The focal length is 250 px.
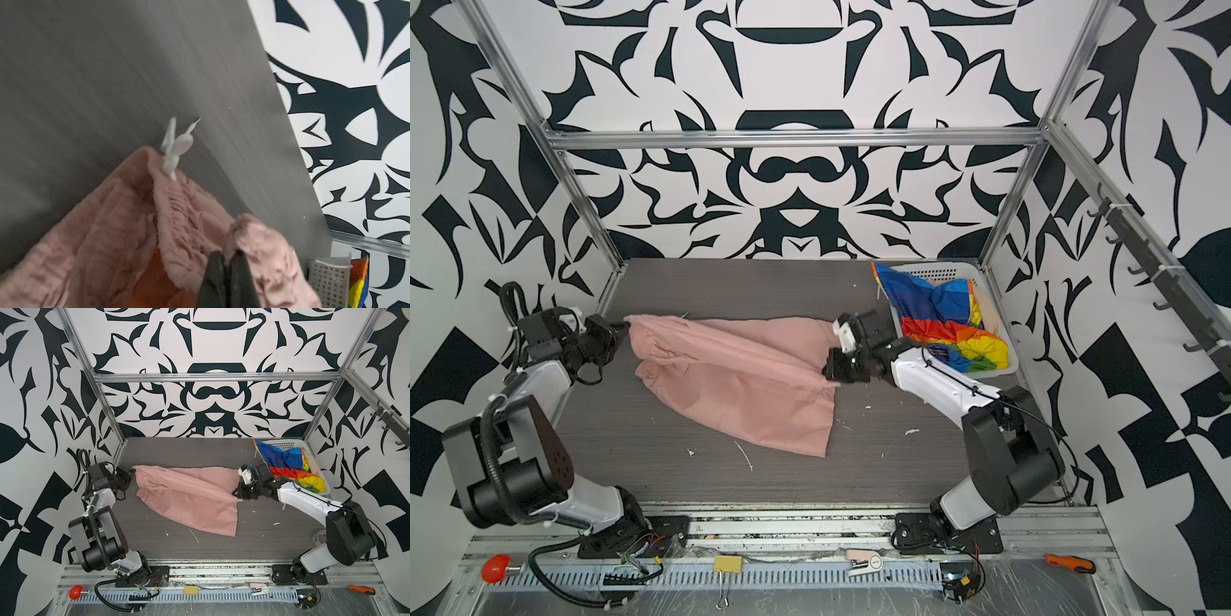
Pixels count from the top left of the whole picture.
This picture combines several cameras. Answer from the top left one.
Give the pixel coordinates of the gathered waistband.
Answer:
(176,210)

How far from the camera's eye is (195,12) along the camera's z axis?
0.28 metres

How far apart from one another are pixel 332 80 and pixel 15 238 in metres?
0.50

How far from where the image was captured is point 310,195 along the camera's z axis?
0.70 metres

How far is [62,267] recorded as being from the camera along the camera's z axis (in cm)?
17.3

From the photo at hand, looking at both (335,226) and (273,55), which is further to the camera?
(335,226)

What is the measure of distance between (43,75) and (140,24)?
96 millimetres

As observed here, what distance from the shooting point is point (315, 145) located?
0.62m

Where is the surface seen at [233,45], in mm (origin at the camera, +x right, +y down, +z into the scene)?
(43, -150, 350)

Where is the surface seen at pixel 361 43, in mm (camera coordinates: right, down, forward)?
(264, -172, 379)

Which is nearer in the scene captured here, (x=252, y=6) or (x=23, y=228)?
(x=23, y=228)

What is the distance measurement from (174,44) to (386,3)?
1.035 ft

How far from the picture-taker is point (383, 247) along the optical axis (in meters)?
0.88

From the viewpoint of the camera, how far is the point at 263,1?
1.265 feet

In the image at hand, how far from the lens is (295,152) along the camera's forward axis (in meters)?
0.58

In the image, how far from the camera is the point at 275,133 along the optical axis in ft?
1.59

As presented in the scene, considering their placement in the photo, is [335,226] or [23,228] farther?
[335,226]

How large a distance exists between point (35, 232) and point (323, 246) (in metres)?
0.87
